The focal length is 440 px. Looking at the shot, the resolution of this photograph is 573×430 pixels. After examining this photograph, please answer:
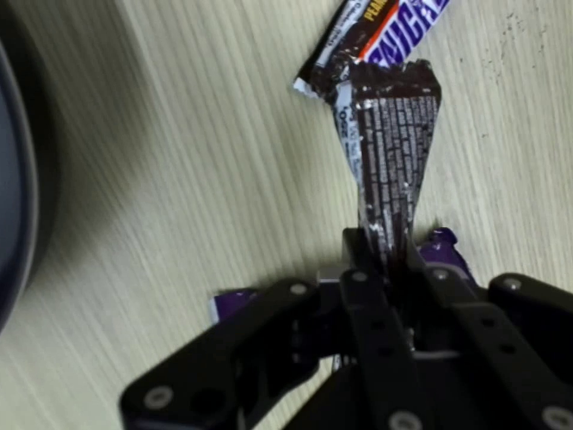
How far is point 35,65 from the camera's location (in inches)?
8.56

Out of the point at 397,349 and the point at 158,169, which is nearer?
the point at 397,349

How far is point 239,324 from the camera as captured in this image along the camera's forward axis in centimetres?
10.6

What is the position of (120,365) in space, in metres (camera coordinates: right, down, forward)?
(-0.102, 0.092, 0.272)

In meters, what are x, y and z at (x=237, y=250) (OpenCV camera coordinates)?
(-0.028, 0.020, 0.252)

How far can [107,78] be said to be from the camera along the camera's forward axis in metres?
0.221

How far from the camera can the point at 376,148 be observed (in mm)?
132

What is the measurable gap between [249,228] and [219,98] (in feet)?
0.238

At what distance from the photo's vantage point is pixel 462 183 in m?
0.244

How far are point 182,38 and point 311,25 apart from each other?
0.064m

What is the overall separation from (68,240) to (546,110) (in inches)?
10.74

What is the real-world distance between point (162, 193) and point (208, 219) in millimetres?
28

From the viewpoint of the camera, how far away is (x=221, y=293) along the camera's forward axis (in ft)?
0.852

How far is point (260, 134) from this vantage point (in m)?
0.232

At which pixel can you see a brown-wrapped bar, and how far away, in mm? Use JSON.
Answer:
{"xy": [396, 140], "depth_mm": 131}

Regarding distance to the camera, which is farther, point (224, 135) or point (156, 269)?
point (156, 269)

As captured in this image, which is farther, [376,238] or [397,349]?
[376,238]

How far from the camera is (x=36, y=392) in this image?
0.275 meters
